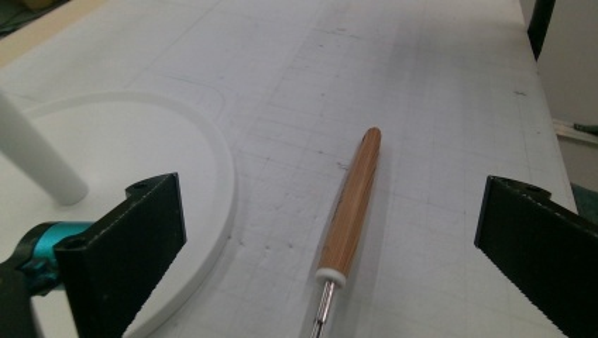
Am I right that the handle @ <353, 202> is wider than 4 cm?
No.
